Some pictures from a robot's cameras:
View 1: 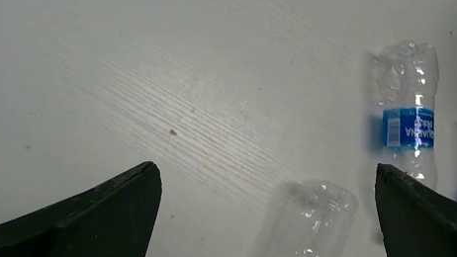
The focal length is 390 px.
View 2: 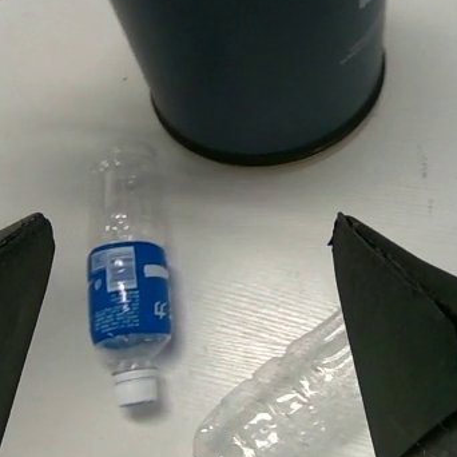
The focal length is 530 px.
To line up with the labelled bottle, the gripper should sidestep left.
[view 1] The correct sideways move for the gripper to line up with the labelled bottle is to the right.
